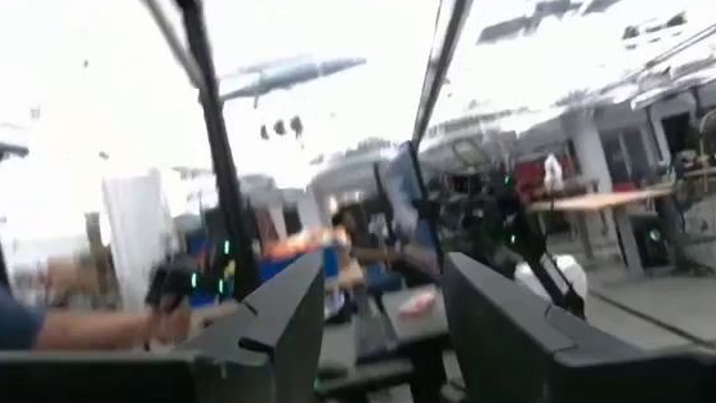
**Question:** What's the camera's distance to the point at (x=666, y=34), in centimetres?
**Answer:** I'd estimate 457.8 cm.

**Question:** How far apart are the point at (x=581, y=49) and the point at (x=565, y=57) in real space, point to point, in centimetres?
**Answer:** Looks like 17.4 cm.

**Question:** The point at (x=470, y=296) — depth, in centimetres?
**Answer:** Depth: 8.5 cm.

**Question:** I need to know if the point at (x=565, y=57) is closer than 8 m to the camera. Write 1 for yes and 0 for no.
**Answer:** 1

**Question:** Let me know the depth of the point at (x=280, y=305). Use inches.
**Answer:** 2.8 in from the camera.

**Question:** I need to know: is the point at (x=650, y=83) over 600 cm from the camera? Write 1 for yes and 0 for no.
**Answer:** 0

